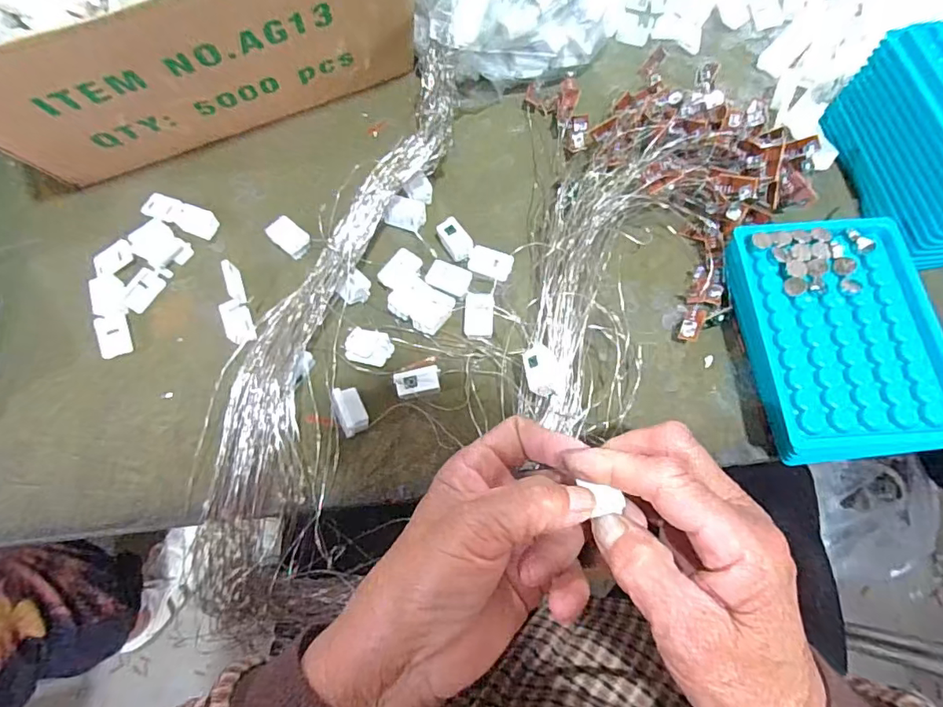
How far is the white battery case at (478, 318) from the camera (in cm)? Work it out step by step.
Edges: (479, 293), (477, 338)
Actual size ≈ 2.8 cm
Size in pixels = √((479 − 477)² + (338 − 293)²) = 45 px
Focal length ≈ 520 px
Distance = focal length × actual size ÷ size in pixels = 520 × 2.8 ÷ 45 = 32.4 cm
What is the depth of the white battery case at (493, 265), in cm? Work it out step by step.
Edges: (468, 256), (511, 270)
Actual size ≈ 2.9 cm
Size in pixels = √((511 − 468)² + (270 − 256)²) = 45 px
Distance = focal length × actual size ÷ size in pixels = 520 × 2.9 ÷ 45 = 33.5 cm
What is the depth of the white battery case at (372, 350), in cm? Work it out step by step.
Edges: (344, 342), (393, 353)
Actual size ≈ 3.1 cm
Size in pixels = √((393 − 344)² + (353 − 342)²) = 50 px
Distance = focal length × actual size ÷ size in pixels = 520 × 3.1 ÷ 50 = 32.2 cm
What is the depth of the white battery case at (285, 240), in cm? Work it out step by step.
Edges: (271, 223), (306, 251)
Actual size ≈ 3.0 cm
Size in pixels = √((306 − 271)² + (251 − 223)²) = 45 px
Distance = focal length × actual size ÷ size in pixels = 520 × 3.0 ÷ 45 = 34.7 cm
